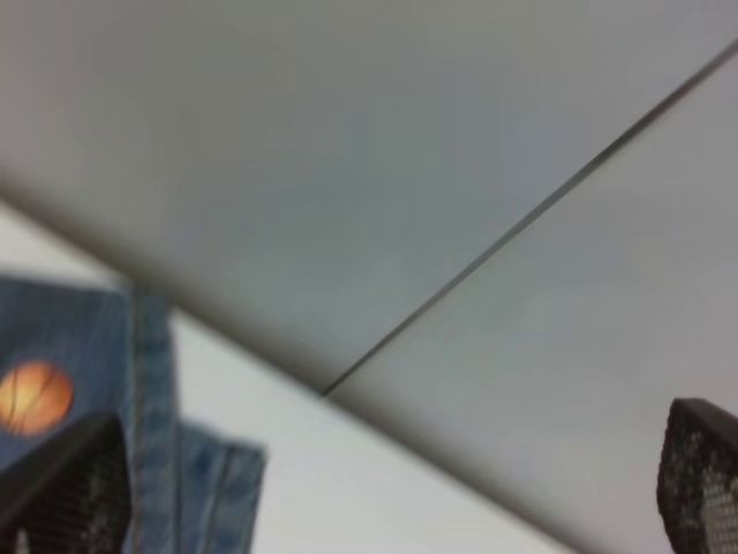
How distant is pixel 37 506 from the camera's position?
82 millimetres

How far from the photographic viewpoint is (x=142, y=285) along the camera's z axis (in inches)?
14.09

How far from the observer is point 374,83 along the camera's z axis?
0.222 meters

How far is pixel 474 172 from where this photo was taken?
0.778 feet

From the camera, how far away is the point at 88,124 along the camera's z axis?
0.934ft

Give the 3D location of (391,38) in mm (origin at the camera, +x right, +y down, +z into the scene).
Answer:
(6, -70, 208)

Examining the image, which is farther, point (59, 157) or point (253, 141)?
point (59, 157)

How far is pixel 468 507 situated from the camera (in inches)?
15.08

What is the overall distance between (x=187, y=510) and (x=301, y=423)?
0.239 feet

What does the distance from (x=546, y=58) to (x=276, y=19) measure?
0.082 metres

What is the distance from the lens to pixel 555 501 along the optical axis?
398mm

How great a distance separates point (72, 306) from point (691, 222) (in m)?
0.258

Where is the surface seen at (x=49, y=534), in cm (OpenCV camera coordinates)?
(-3.9, 3.1, 8.5)

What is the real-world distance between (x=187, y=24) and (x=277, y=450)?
0.663ft

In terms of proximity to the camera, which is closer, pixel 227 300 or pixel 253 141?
pixel 253 141

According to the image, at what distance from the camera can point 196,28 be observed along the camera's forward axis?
0.229 metres

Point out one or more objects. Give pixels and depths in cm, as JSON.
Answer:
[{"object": "orange embroidery", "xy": [34, 395], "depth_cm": 29.0}]

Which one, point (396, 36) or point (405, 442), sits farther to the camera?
point (405, 442)
